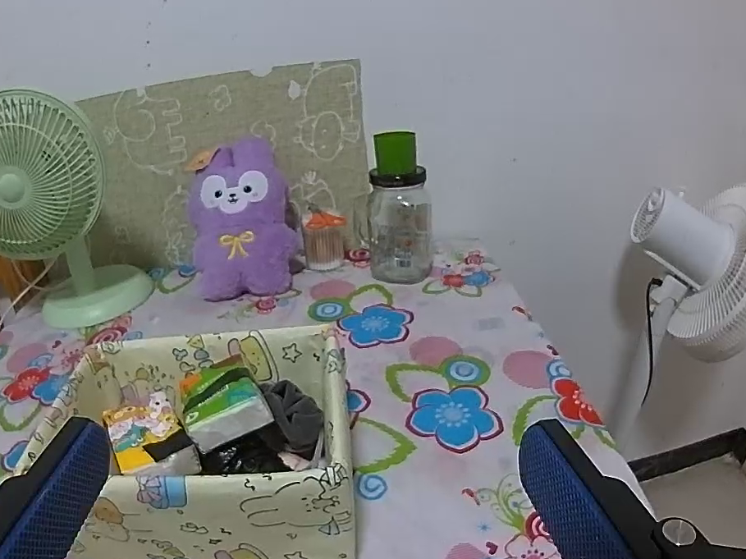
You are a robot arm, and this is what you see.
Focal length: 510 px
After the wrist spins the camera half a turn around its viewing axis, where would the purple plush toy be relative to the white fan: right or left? Right.
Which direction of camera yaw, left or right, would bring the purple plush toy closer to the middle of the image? Left.
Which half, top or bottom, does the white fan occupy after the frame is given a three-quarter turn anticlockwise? Bottom.
